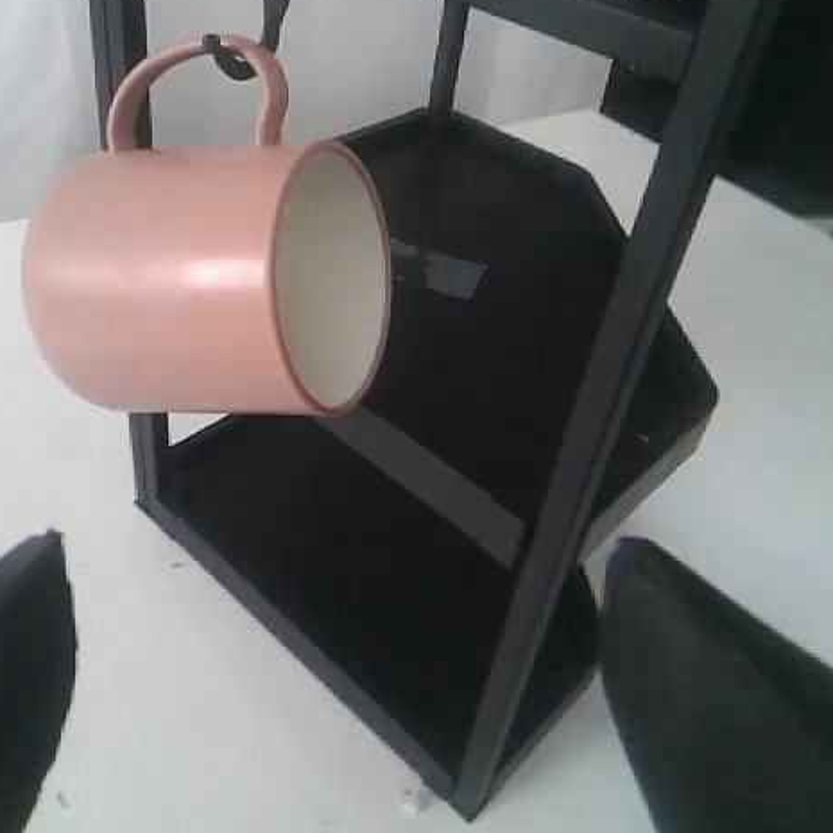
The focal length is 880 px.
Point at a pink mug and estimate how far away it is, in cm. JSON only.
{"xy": [199, 278], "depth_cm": 23.3}
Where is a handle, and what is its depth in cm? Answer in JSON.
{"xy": [131, 94], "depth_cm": 26.8}
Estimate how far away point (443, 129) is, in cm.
49.4
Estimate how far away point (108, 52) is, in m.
0.325
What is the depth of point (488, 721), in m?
0.319
